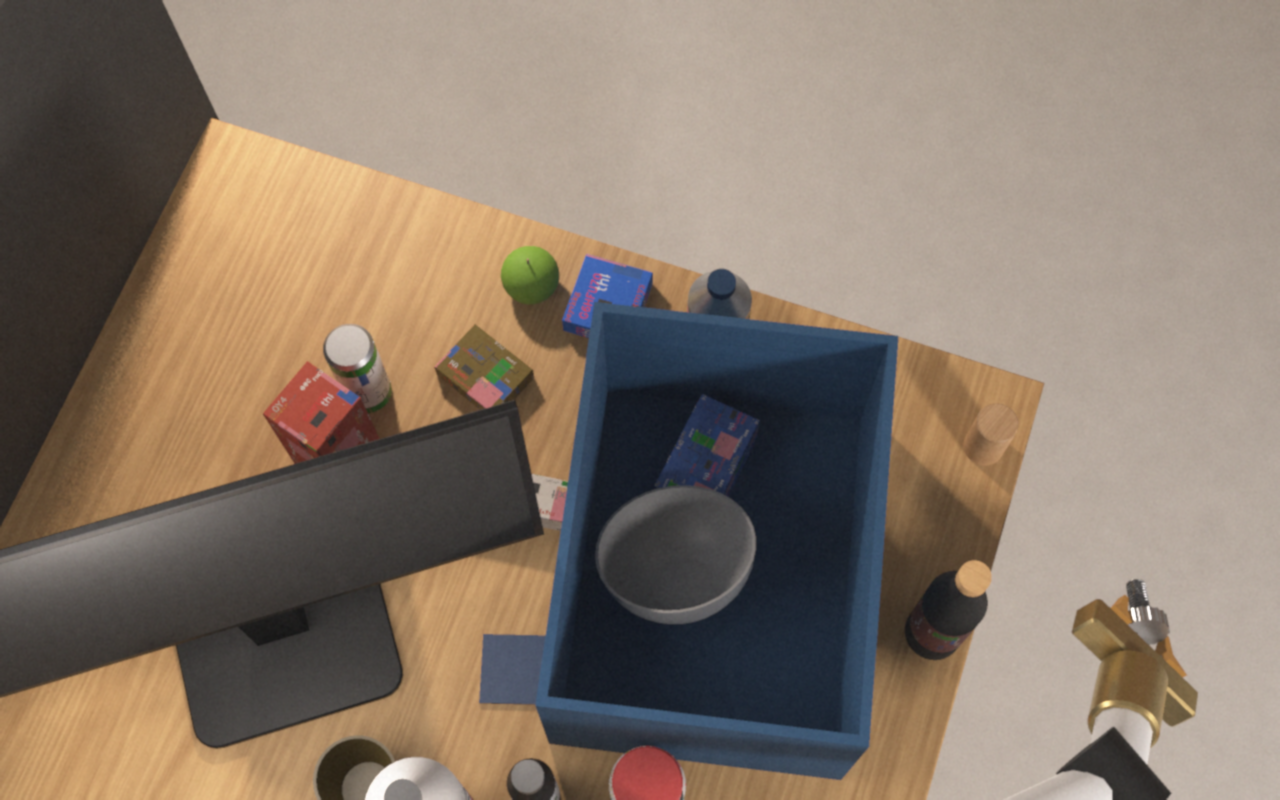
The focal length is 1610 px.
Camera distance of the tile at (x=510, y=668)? Somewhere near 1.67 meters.
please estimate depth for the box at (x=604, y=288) 1.80 meters.
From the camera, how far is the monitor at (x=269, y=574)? 1.44 meters.
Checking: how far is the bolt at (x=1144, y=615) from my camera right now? Approximately 1.58 meters.
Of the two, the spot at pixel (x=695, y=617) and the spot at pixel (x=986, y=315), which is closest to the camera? The spot at pixel (x=695, y=617), by the look of it.
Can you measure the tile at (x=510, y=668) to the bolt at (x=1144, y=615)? Roughly 0.64 meters.
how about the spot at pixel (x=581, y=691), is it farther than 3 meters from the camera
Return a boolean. False
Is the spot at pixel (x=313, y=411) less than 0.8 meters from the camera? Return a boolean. False
